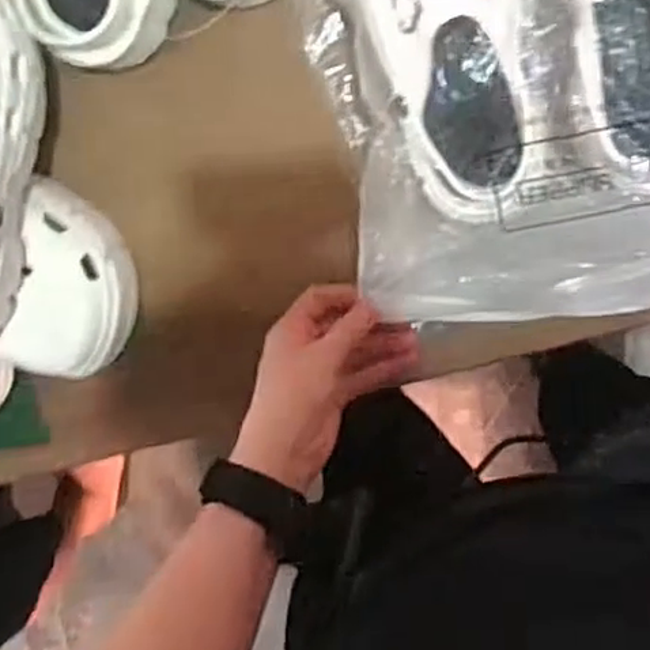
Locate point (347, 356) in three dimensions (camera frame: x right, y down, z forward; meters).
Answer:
(0.014, 0.019, 0.530)

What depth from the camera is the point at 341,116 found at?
595 millimetres

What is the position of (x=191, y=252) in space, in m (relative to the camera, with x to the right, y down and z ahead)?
(-0.099, -0.056, 0.657)

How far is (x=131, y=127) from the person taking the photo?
2.069 ft

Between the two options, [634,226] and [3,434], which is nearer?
[634,226]

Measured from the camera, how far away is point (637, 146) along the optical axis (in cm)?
47.3

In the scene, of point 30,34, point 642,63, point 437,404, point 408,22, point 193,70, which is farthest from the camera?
point 437,404

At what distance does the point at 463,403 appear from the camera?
1235 millimetres

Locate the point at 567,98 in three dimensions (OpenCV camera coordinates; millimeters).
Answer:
(141, -132, 482)

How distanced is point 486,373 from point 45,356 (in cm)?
76.6

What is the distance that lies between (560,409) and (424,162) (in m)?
0.56

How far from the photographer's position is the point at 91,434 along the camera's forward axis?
0.70 metres

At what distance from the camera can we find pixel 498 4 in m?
0.49

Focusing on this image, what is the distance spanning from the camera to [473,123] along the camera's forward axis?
19.81 inches

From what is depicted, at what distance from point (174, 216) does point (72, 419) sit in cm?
17.9

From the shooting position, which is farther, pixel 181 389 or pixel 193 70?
pixel 181 389

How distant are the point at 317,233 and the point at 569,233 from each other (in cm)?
19.9

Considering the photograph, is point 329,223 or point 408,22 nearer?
point 408,22

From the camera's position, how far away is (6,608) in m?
0.99

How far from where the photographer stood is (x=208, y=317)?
671mm

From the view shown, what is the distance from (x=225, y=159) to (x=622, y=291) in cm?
29.8

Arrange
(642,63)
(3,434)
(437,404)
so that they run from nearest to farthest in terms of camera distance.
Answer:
(642,63) → (3,434) → (437,404)

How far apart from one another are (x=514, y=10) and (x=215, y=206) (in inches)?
10.43
